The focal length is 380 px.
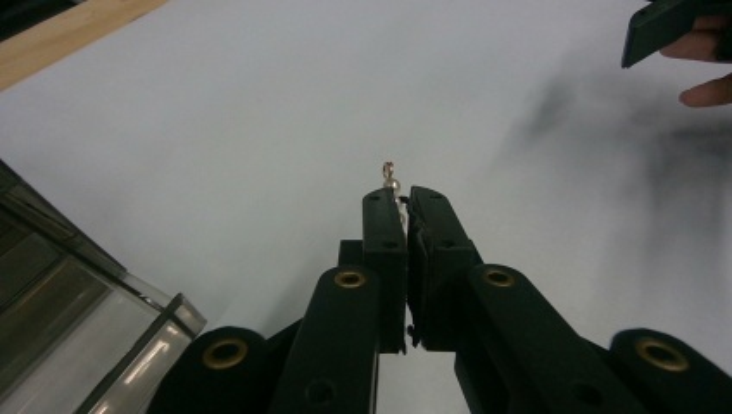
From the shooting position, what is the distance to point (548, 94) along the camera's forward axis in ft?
0.890

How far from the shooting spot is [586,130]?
0.252 meters

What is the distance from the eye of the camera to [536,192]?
8.63 inches

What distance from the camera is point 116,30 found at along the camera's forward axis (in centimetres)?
29.7

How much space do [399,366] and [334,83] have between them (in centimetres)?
19.4

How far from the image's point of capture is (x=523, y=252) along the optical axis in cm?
19.6

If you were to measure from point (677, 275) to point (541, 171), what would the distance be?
87 mm

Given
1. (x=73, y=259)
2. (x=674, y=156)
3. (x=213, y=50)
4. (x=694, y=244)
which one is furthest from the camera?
(x=213, y=50)

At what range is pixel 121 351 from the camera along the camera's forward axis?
16.0 centimetres

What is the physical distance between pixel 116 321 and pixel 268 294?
0.221 ft

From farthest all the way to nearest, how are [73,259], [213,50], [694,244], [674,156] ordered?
[213,50] > [674,156] > [694,244] > [73,259]

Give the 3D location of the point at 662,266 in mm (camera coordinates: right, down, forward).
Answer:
(156, 32, 194)

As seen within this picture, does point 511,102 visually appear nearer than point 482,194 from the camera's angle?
No

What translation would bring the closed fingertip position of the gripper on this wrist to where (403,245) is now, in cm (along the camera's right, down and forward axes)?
(-0.2, 0.2, -3.3)

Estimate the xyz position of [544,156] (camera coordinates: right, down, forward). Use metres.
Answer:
(0.115, -0.032, 0.236)

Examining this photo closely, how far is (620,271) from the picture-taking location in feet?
0.629

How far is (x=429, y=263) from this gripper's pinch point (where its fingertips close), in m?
0.036

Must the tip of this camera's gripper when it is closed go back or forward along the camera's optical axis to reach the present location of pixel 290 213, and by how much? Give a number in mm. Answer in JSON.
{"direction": "forward", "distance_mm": 91}

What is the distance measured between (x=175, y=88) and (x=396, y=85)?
0.507ft

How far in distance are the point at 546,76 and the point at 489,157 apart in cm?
10.5

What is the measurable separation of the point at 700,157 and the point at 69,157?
1.290 ft

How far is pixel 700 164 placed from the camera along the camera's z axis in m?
0.237

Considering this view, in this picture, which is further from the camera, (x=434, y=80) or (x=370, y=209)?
(x=434, y=80)

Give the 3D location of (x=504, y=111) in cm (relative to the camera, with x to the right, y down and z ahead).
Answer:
(9.8, -6.6, 25.9)

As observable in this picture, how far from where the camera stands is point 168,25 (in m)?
0.302

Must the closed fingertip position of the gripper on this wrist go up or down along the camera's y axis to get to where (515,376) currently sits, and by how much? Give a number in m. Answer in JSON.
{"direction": "down", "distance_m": 0.018}

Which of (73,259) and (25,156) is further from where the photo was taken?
(25,156)
